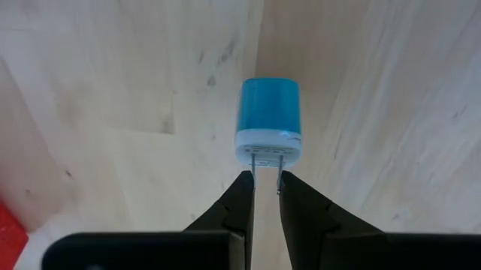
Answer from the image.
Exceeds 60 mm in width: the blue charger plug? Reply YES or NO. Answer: NO
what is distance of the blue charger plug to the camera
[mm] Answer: 104 mm
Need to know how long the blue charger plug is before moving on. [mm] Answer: 41 mm
